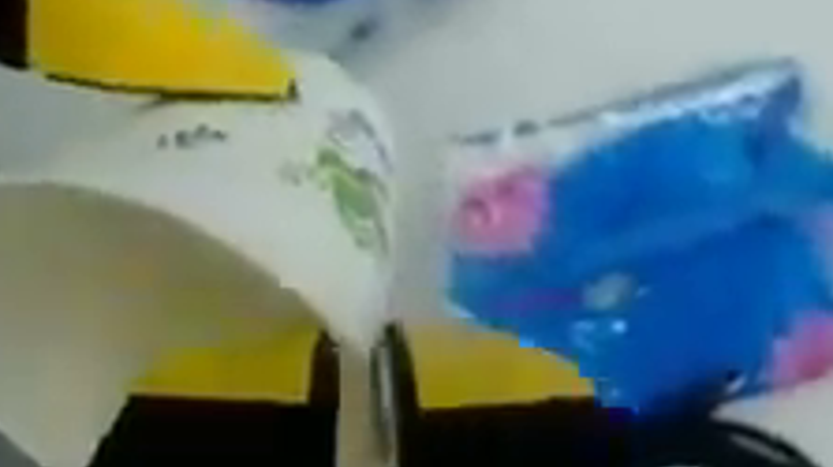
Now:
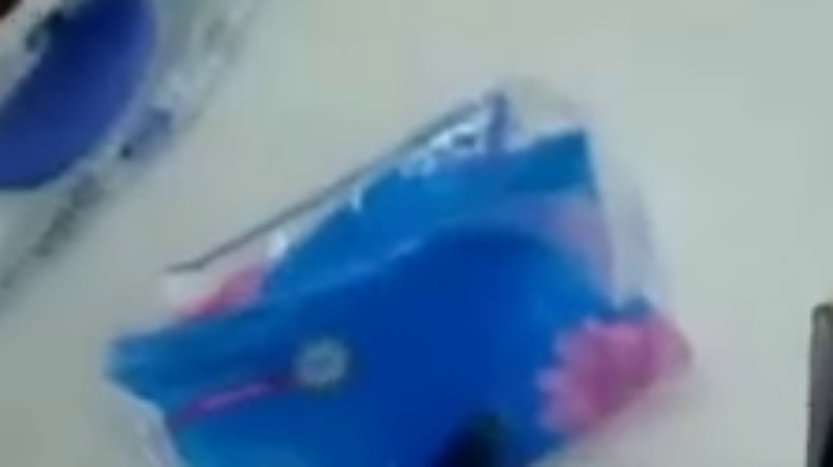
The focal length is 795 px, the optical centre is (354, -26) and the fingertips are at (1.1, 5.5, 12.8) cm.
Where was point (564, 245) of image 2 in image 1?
[818, 242]
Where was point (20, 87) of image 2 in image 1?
out of view
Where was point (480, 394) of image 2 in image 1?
[731, 349]
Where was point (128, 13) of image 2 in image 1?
out of view
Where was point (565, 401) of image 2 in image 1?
[784, 364]
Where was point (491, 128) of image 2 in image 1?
[774, 98]
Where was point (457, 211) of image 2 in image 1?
[748, 191]
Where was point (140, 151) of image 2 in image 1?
[429, 0]
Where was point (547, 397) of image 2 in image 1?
[773, 359]
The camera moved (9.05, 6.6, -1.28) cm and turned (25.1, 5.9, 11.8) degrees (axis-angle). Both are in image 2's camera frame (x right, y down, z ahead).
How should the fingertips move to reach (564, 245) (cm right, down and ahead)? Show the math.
Same point in image 1: (818, 242)
Lens distortion: too large to triangulate
Depth: about 17.1 cm
Right of the camera: about 4.8 cm
Down from the camera: about 6.3 cm
From the fingertips = (right, down, depth) - fingertips = (4.8, 6.3, 17.1) - (1.1, 5.5, 12.8) = (3.7, 0.8, 4.3) cm
Would the fingertips close on that exact spot? no
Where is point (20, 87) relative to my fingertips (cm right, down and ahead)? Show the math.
Same point in image 1: out of view, so can't triangulate
Depth: about 33.4 cm
Right of the camera: about -15.1 cm
Down from the camera: about 5.1 cm
From the fingertips = (right, down, depth) - fingertips = (-15.1, 5.1, 33.4) - (1.1, 5.5, 12.8) = (-16.2, -0.4, 20.6) cm
Would the fingertips close on that exact spot? no
